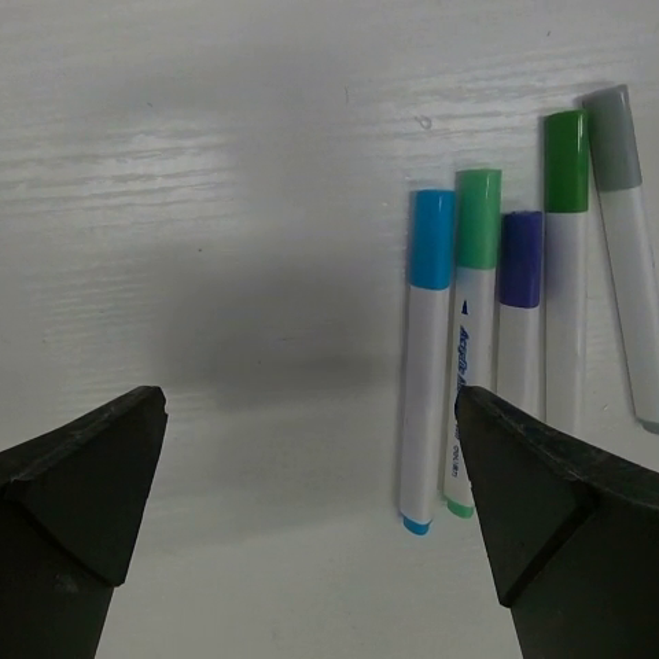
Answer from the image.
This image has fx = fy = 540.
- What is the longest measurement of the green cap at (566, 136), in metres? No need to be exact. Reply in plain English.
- Lengthwise, the green cap at (566, 136) comes in at around 0.03 meters.
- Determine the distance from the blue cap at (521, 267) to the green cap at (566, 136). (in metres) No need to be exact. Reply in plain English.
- The blue cap at (521, 267) and the green cap at (566, 136) sit about 0.04 meters from each other.
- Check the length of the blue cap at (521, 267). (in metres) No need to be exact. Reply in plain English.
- A ruler laid along the blue cap at (521, 267) would read about 0.03 meters.
